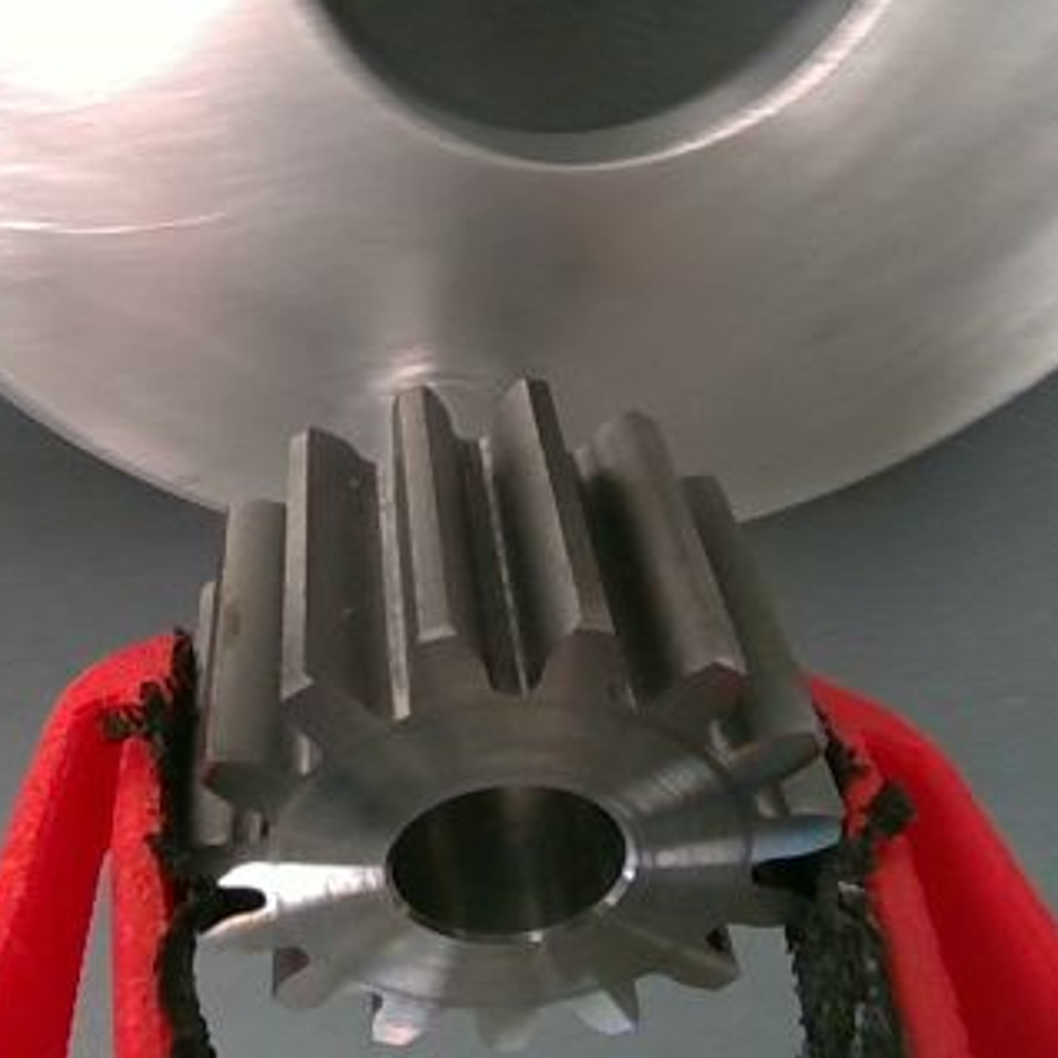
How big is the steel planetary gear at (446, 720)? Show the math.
Real size ≈ 3.6 cm
Endpoints: (199, 757), (798, 669)
Size in the image = √((798 − 199)² + (757 − 669)²) = 605 px
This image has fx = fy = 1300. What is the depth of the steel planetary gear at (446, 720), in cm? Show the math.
Depth = focal length × real size / size in the image = 1300 × 3.6 / 605 = 7.7 cm
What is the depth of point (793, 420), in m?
0.13
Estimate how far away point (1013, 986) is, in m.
0.07
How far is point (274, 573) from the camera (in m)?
0.09
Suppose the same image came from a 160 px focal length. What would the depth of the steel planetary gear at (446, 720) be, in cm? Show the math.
Depth = focal length × real size / size in the image = 160 × 3.6 / 605 = 1.0 cm
